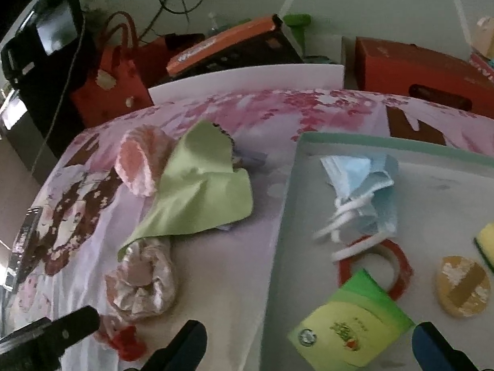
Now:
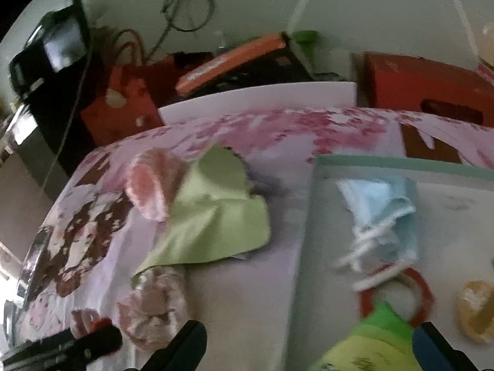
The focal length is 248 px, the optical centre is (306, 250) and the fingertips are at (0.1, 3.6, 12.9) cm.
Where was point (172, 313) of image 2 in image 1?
[157, 283]
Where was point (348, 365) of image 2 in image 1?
[326, 330]
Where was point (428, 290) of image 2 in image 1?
[407, 262]
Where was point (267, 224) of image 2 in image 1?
[250, 197]
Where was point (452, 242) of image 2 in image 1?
[433, 219]
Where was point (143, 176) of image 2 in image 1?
[132, 152]
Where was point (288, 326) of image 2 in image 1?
[268, 294]
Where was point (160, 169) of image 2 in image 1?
[149, 146]
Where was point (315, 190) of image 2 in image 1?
[298, 165]
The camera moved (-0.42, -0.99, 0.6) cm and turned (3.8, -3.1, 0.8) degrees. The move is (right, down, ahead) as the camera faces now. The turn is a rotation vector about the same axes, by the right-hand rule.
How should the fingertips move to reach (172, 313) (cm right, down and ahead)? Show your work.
Match in image 1: (157, 283)
Lens distortion: too large to triangulate
Depth by eye ≈ 16.4 cm
Right of the camera ≈ -10.2 cm
Down from the camera ≈ 4.8 cm
From the fingertips = (right, down, depth) - fingertips = (-10.2, 4.8, 16.4) - (0.1, 3.6, 12.9) = (-10.3, 1.2, 3.5) cm
Would the fingertips close on that exact spot? no
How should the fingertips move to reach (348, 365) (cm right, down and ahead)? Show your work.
Match in image 1: (326, 330)
Lens distortion: too large to triangulate
Depth by eye ≈ 12.8 cm
Right of the camera ≈ 2.3 cm
Down from the camera ≈ 6.5 cm
From the fingertips = (right, down, depth) - fingertips = (2.3, 6.5, 12.8) - (0.1, 3.6, 12.9) = (2.2, 2.9, -0.1) cm
Would the fingertips close on that exact spot? no
